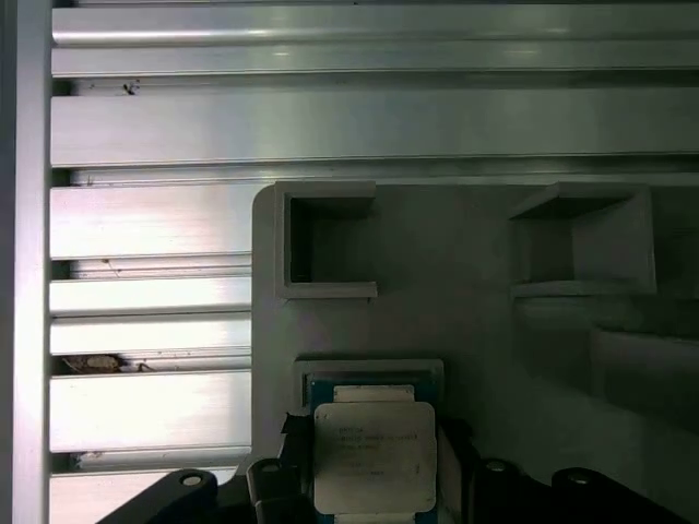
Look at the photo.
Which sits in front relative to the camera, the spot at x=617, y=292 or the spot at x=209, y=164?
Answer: The spot at x=617, y=292
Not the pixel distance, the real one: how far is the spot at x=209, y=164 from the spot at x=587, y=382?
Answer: 185 mm
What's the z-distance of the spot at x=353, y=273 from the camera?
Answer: 179 mm
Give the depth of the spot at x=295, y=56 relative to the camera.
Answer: 191 mm
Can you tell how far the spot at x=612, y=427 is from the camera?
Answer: 179 mm
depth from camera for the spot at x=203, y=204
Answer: 185 mm
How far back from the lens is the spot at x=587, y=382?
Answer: 179 mm
